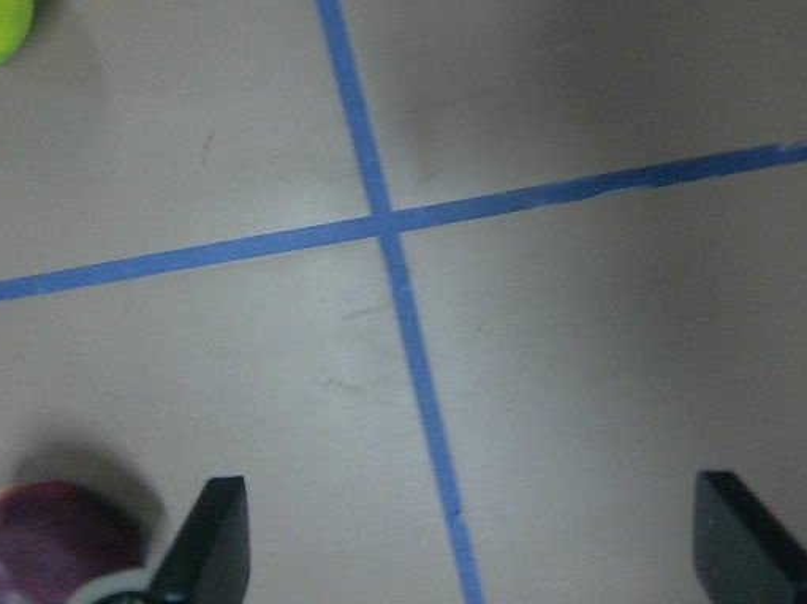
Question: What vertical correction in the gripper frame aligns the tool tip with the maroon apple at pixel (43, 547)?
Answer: Down: 10.3 cm

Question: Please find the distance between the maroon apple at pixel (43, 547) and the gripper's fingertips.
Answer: About 25.4 cm

